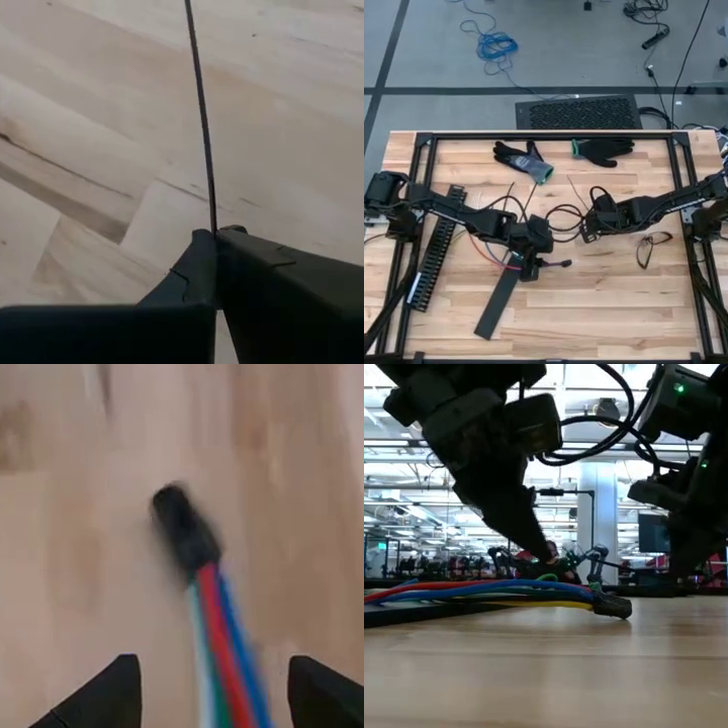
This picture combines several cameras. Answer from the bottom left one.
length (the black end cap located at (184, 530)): 3.3 cm.
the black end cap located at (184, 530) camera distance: 16.8 cm.
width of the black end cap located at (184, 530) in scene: 1.7 cm.
